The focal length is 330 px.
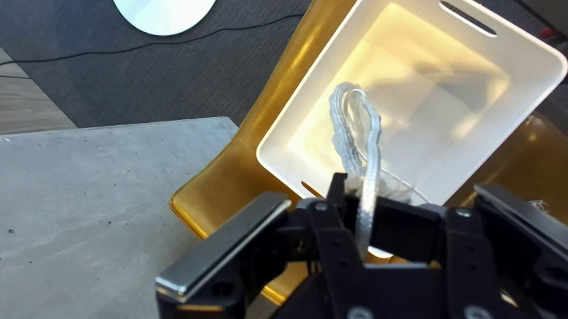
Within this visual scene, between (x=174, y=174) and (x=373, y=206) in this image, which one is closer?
(x=373, y=206)

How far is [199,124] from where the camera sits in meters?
1.187

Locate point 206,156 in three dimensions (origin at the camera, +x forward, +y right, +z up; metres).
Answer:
(1.035, -0.246, 0.012)

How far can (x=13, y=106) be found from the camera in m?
1.598

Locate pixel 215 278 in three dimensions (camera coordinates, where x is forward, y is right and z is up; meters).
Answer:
(0.092, -0.019, -0.033)

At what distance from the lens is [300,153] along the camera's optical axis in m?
0.709

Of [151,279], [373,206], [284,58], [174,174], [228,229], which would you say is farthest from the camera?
[174,174]

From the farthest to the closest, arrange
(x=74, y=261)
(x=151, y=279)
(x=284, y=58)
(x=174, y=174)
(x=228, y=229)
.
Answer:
(x=174, y=174) > (x=284, y=58) > (x=151, y=279) > (x=74, y=261) > (x=228, y=229)

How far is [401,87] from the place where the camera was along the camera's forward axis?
0.630 m

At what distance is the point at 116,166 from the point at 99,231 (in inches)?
7.79

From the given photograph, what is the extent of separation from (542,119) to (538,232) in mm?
630

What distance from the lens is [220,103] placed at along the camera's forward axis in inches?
60.40

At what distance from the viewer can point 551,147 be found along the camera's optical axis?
0.598m

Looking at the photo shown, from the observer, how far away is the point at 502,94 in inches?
22.89

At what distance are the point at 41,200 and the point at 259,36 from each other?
3.676ft

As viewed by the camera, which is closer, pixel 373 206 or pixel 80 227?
pixel 373 206

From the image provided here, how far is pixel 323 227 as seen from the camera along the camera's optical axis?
108 mm

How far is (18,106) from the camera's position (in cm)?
161.6

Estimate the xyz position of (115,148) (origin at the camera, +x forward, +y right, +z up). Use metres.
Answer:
(0.770, -0.398, 0.027)

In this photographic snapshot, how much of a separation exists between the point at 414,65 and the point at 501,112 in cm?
17.0

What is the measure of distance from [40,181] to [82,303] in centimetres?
23.9

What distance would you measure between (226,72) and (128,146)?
2.601 ft
